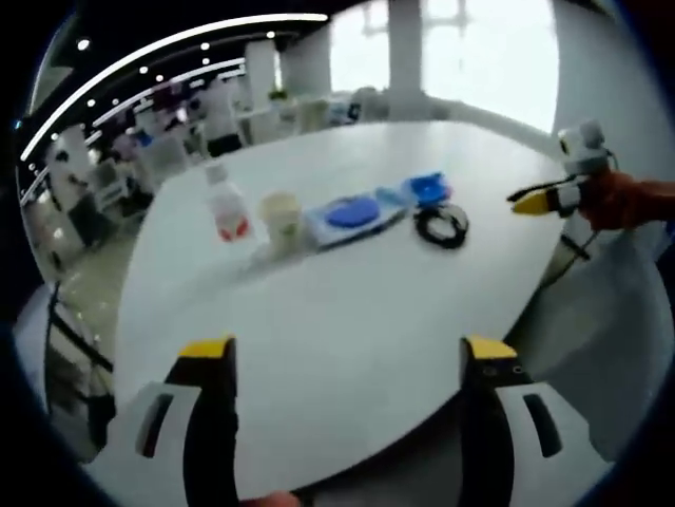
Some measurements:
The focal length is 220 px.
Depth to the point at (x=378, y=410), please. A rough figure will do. 18 centimetres or so.
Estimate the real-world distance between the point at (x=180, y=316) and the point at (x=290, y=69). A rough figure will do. Looks like 621 centimetres.
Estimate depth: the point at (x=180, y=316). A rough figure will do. That's 26 centimetres.
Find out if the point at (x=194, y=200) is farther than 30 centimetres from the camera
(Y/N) Y
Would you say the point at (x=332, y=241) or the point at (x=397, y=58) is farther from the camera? The more distant is the point at (x=397, y=58).
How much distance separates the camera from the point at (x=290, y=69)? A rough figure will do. 423 centimetres from the camera.
